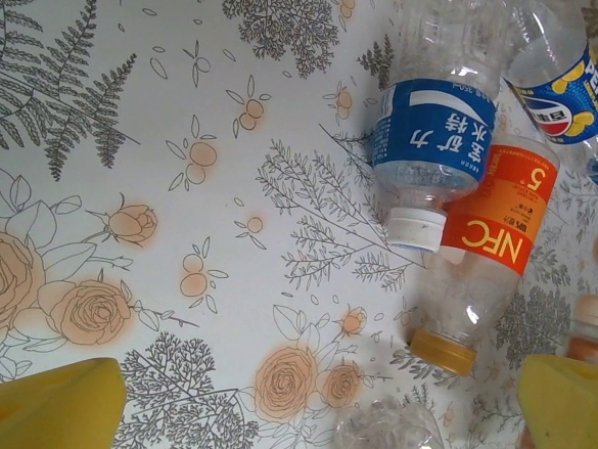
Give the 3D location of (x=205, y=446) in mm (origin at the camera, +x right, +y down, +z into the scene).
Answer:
(-45, 108, 193)

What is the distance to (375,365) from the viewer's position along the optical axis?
10.07 inches

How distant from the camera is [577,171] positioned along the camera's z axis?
0.40 m

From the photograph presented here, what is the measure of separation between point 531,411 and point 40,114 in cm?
18.5

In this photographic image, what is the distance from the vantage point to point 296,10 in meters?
0.22

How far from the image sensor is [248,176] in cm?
20.3

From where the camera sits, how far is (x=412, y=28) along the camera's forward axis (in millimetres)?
253

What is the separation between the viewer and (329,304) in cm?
23.3

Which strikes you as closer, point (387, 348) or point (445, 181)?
point (445, 181)

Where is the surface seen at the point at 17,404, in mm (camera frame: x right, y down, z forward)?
(-50, 32, 71)

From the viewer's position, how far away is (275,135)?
0.21 metres

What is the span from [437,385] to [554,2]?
29.1 centimetres

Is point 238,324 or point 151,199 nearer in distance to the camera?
point 151,199

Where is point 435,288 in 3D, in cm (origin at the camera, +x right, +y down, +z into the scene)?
(9.3, 4.4, 26.7)

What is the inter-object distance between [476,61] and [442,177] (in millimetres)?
69

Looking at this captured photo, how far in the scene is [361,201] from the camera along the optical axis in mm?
246

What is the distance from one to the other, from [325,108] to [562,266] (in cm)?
33.8

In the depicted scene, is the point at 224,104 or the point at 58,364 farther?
the point at 224,104

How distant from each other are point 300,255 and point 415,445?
171 millimetres

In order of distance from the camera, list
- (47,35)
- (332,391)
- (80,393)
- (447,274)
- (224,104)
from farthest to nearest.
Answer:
(447,274), (332,391), (224,104), (47,35), (80,393)

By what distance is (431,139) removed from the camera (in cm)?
20.3

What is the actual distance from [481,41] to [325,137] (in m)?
0.10

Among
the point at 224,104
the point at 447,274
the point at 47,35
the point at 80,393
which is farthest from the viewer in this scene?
the point at 447,274
